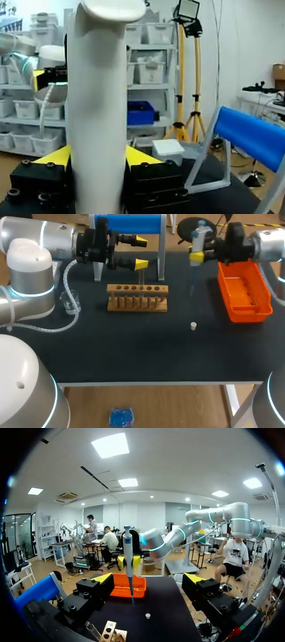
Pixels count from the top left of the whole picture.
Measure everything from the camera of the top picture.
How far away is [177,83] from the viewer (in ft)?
6.56

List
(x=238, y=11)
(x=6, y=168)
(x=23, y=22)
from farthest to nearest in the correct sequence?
(x=238, y=11)
(x=23, y=22)
(x=6, y=168)

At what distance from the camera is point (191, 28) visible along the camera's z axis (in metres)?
2.03

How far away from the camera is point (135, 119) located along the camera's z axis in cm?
198.1

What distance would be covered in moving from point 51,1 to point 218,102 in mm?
2885

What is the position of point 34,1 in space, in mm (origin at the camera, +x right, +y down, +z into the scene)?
(-1514, -1516, 2063)

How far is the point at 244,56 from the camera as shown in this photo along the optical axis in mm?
2666

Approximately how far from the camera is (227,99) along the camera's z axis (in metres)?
2.74

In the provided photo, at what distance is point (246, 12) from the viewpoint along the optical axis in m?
2.55

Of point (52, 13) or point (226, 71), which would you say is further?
point (226, 71)

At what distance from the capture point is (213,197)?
495mm

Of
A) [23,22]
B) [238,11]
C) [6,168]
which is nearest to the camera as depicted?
[6,168]

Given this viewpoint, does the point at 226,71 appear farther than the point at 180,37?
Yes

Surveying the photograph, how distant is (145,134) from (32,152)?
4.755 ft

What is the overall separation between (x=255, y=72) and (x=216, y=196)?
2942 mm

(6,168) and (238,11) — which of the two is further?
(238,11)

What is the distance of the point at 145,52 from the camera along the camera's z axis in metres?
2.14

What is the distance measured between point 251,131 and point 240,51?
283.0 centimetres

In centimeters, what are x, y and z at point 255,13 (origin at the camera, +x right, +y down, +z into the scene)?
(209.2, -146.4, 258.0)

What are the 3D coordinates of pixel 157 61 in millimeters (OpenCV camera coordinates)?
(153, -447, 1828)

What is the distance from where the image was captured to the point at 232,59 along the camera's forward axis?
2638 millimetres

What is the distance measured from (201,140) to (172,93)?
0.88 metres

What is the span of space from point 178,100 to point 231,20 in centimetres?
174.2
